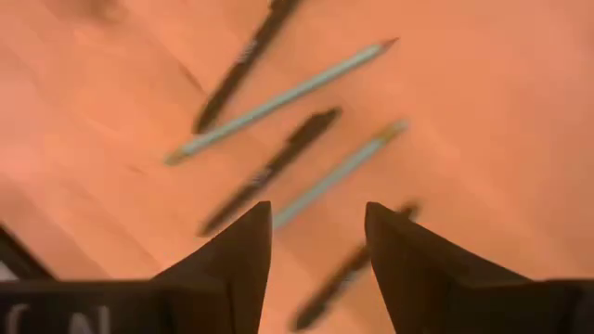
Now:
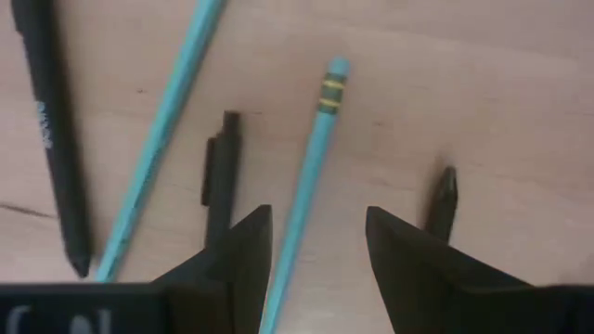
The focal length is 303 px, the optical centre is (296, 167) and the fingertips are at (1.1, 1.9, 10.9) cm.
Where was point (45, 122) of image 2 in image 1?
[249, 50]
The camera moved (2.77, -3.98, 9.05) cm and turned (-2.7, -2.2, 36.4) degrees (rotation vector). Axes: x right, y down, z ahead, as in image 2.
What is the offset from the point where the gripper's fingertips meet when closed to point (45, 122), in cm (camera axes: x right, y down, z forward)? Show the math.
In image 1: (249, 50)
Lens distortion: small
Corrected for the turn = (249, 50) rotated by (2.7, 2.2, -36.4) degrees = (195, 83)
Shift in x = 195 - 45 = 150 px
Pixels from centre = 195 - 296 = -101 px
Depth = (focal length * move right - pixels from centre * move ahead) / shift = (303 * 2.77 - (-101) * 9.05) / 150 = (839.31 - (-914.05)) / 150 = 1753.36 / 150 = 11.7 cm
Right of the camera = (x - centre x) * depth / focal length = (45 - 296) * 11.7 / 303 = -9.7 cm
Down from the camera = (y - centre y) * depth / focal length = (122 - 167) * 11.7 / 303 = -1.7 cm
Offset = (right, down, depth) - fingertips = (-9.7, -1.7, 11.7) - (1.1, 1.9, 10.9) = (-10.8, -3.6, 0.8) cm
If I closed now, would that point be between the fingertips? no
